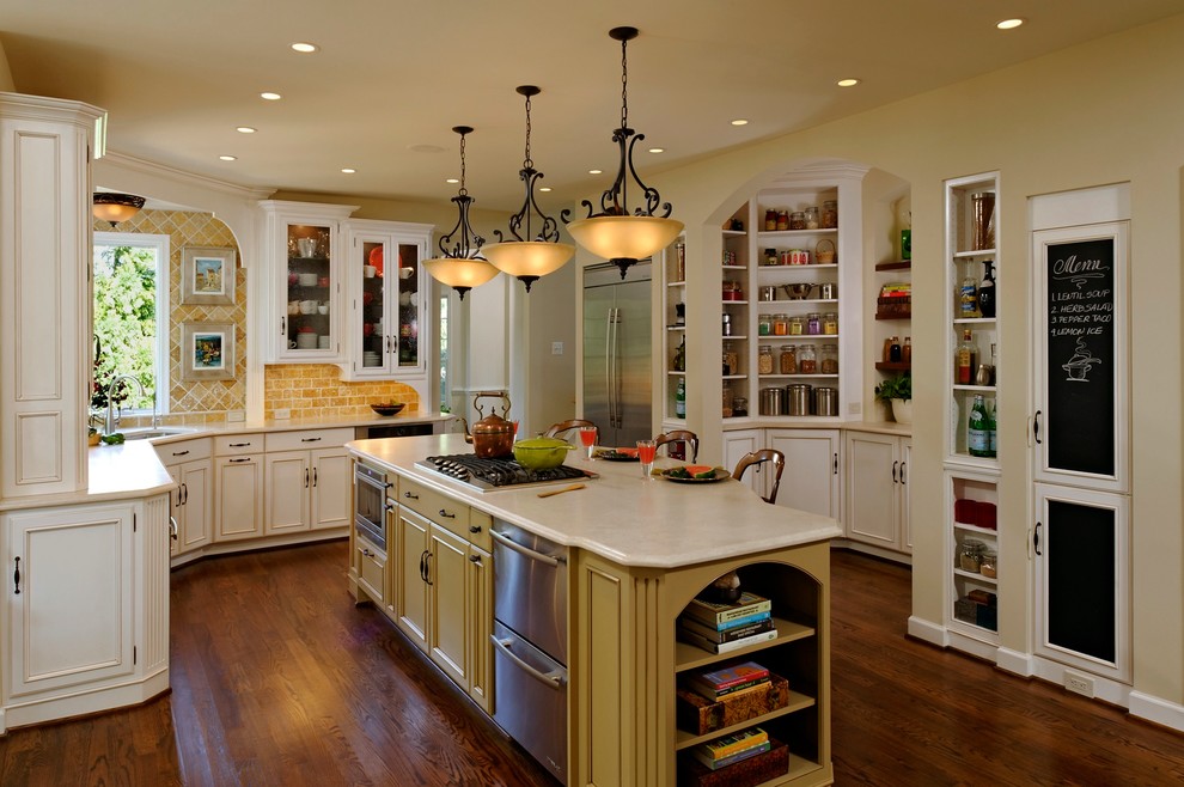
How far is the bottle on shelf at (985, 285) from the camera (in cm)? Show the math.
Edge pixels: (987, 260), (986, 317)
Real span ≈ 26.9 cm
Apparent span = √((987 - 986)² + (317 - 260)²) = 57 px
Focal length ≈ 780 px
Distance = focal length × real span / apparent span = 780 × 26.9 / 57 = 368.1 cm
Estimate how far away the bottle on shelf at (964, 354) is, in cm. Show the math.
Edge pixels: (965, 329), (963, 385)
Real span ≈ 26.6 cm
Apparent span = √((965 - 963)² + (385 - 329)²) = 56 px
Distance = focal length × real span / apparent span = 780 × 26.6 / 56 = 370.5 cm
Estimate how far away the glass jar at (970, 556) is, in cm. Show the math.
Edge pixels: (970, 540), (970, 572)
Real span ≈ 15.6 cm
Apparent span = 572 - 540 = 32 px
Distance = focal length × real span / apparent span = 780 × 15.6 / 32 = 380.2 cm
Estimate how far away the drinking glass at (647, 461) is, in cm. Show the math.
Edge pixels: (647, 440), (647, 477)
Real span ≈ 15.3 cm
Apparent span = 477 - 440 = 37 px
Distance = focal length × real span / apparent span = 780 × 15.3 / 37 = 322.5 cm
